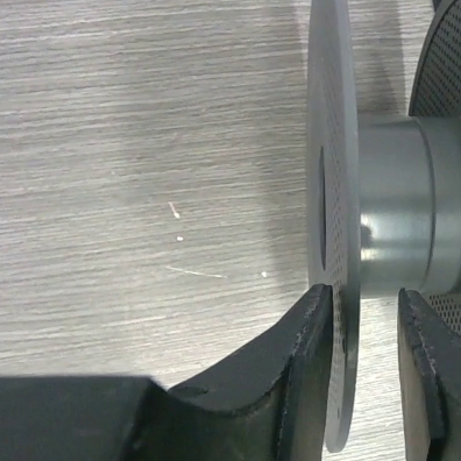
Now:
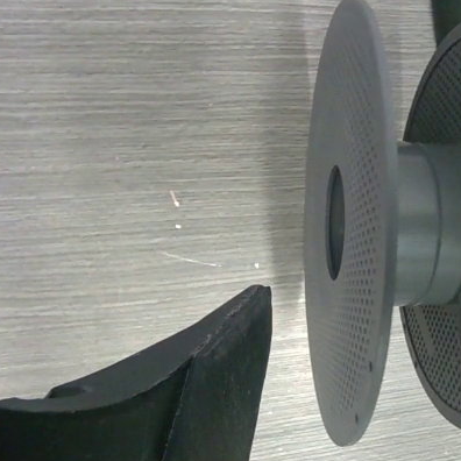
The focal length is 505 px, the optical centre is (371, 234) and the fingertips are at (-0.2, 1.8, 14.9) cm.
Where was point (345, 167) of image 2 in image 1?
[324, 148]
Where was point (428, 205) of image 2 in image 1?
[420, 183]
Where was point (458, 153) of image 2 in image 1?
[457, 126]
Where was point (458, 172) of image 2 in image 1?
[456, 147]
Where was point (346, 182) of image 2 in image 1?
[325, 164]
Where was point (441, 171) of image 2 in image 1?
[436, 145]
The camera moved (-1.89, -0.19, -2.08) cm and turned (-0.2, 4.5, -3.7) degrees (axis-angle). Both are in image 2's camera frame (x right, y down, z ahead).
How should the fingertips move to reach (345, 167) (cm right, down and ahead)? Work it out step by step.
Match in image 1: (324, 148)
Lens distortion: small
Corrected for the turn = (324, 148) rotated by (0.2, -4.5, 3.7) degrees = (289, 141)
Parallax in x = 289 − 345 = -56 px
Pixels from centre = 289 − 371 = -82 px
Depth = (focal length × move right − pixels from centre × move ahead) / parallax = (505 × (-1.89) − (-82) × (-2.08)) / (-56) = (-954.45 − 170.56) / (-56) = -1125.01 / (-56) = 20.1 cm
Right of the camera = (x − centre x) × depth / focal length = (345 − 371) × 20.1 / 505 = -1.0 cm
Down from the camera = (y − centre y) × depth / focal length = (167 − 234) × 20.1 / 505 = -2.7 cm
Offset = (right, down, depth) − fingertips = (-1.0, -2.7, 20.1) − (-0.2, 1.8, 14.9) = (-0.8, -4.5, 5.2) cm
Would closing now pinch that exact spot? no
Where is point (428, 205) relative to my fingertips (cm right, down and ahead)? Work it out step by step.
Match in image 1: (420, 183)
Lens distortion: small
Corrected for the turn = (420, 183) rotated by (0.2, -4.5, 3.7) degrees = (383, 183)
Parallax in x = 383 − 428 = -45 px
Pixels from centre = 383 − 371 = 12 px
Depth = (focal length × move right − pixels from centre × move ahead) / parallax = (505 × (-1.89) − 12 × (-2.08)) / (-45) = (-954.45 − (-24.96)) / (-45) = -929.49 / (-45) = 20.7 cm
Right of the camera = (x − centre x) × depth / focal length = (428 − 371) × 20.7 / 505 = 2.3 cm
Down from the camera = (y − centre y) × depth / focal length = (205 − 234) × 20.7 / 505 = -1.2 cm
Offset = (right, down, depth) − fingertips = (2.3, -1.2, 20.7) − (-0.2, 1.8, 14.9) = (2.5, -3.0, 5.8) cm
Would closing now pinch that exact spot? no
